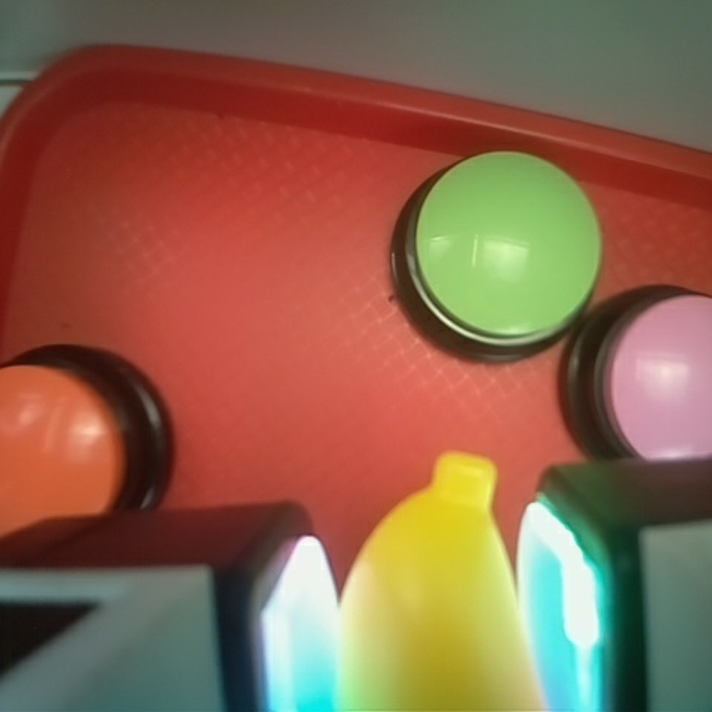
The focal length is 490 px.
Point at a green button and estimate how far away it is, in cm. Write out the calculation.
Location: (508, 244)
Edge pixels: (416, 245), (601, 245)
Apparent span = 601 - 416 = 185 px
Actual span ≈ 6.8 cm
Distance = focal length × actual span / apparent span = 490 × 6.8 / 185 = 18.0 cm
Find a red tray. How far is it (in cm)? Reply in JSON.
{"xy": [189, 211], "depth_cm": 20.3}
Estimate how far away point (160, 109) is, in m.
0.204
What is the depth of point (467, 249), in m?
0.176
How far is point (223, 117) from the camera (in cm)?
20.6
